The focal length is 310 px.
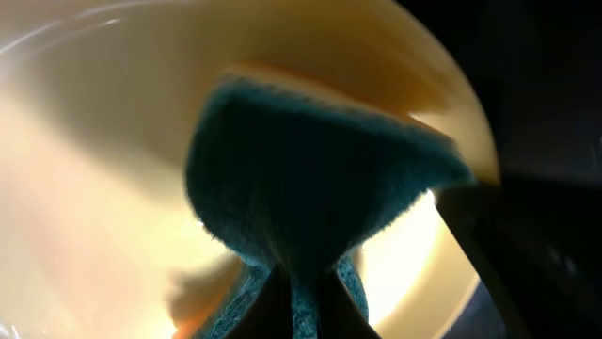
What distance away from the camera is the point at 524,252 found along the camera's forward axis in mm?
80

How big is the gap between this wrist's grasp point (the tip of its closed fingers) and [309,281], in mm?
14

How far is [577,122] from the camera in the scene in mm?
110

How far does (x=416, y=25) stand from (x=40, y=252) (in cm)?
13.7

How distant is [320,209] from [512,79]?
7.6 centimetres

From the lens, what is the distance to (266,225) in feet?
0.28

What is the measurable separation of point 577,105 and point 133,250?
6.52 inches

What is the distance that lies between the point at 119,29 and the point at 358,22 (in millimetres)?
64

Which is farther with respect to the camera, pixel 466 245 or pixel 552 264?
pixel 466 245

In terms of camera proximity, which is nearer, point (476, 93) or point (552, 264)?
point (552, 264)

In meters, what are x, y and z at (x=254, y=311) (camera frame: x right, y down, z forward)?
(-0.010, 0.030, 0.064)

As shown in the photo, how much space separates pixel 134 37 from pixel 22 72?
0.03 metres

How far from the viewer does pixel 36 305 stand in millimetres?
103

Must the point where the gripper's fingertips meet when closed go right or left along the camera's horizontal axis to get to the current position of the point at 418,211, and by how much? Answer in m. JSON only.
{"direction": "right", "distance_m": 0.045}

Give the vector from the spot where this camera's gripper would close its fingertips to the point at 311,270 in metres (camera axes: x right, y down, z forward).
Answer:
(0.003, -0.006, -0.012)

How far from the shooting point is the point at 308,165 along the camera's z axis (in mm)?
80

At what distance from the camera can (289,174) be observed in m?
0.08

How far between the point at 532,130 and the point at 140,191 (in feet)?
0.45

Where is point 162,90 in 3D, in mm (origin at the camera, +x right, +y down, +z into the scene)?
(-42, -23, 90)

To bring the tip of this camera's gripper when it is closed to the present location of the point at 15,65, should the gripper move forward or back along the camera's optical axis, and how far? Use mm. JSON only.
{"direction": "back", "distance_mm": 19}

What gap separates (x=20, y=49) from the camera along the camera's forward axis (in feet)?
0.25

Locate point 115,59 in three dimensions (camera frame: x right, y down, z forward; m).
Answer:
(-0.052, -0.030, 0.084)

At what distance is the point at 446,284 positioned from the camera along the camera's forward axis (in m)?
0.13

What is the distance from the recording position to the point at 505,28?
0.09 m
